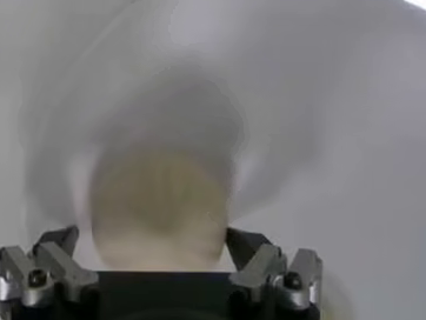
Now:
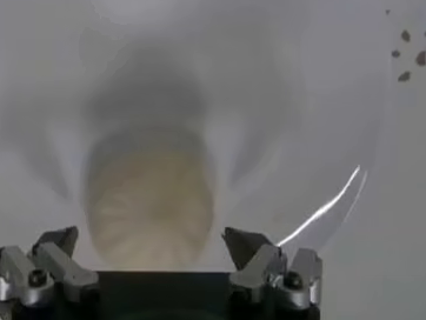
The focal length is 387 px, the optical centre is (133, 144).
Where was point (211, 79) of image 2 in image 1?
[361, 225]
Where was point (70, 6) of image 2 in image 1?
[223, 134]
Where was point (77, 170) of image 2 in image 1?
hidden
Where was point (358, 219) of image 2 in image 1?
out of view
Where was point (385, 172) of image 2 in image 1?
out of view
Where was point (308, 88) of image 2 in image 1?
out of view
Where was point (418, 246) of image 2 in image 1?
out of view
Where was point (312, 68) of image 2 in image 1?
out of view
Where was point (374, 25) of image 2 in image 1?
out of view
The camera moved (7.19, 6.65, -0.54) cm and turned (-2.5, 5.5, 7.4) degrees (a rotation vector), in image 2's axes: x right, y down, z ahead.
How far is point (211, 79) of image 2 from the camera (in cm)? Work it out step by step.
Same point in image 1: (361, 225)
Lens distortion: small
Corrected for the turn = (361, 225) rotated by (2.5, -5.5, -7.4) degrees = (319, 178)
Shift in x = 319 - 211 = 108 px
Pixels from centre = 319 - 133 = 186 px
Depth = (focal length · move right - pixels from centre · move ahead) / shift = (387 · 7.19 - 186 · (-0.54)) / 108 = (2782.53 - (-100.44)) / 108 = 2882.97 / 108 = 26.7 cm
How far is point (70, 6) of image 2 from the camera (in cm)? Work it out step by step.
Same point in image 1: (223, 134)
Lens distortion: small
Corrected for the turn = (223, 134) rotated by (2.5, -5.5, -7.4) degrees = (182, 108)
Shift in x = 182 - 70 = 112 px
Pixels from centre = 182 - 133 = 49 px
Depth = (focal length · move right - pixels from centre · move ahead) / shift = (387 · 7.19 - 49 · (-0.54)) / 112 = (2782.53 - (-26.46)) / 112 = 2808.99 / 112 = 25.1 cm
